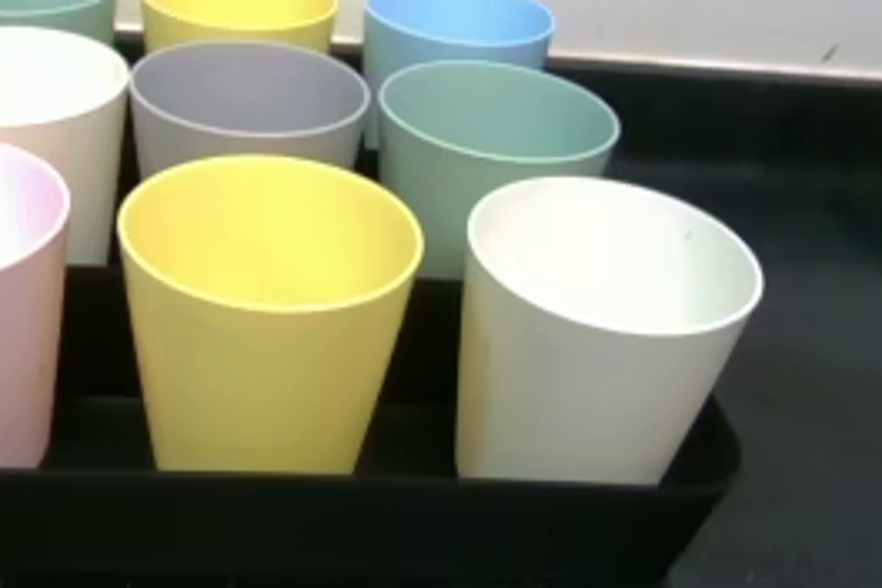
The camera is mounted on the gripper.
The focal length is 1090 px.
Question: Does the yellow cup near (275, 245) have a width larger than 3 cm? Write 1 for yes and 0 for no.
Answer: 1

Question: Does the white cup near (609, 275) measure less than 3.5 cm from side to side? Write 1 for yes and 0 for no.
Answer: 0

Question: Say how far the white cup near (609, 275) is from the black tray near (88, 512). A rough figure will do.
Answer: roughly 16 cm

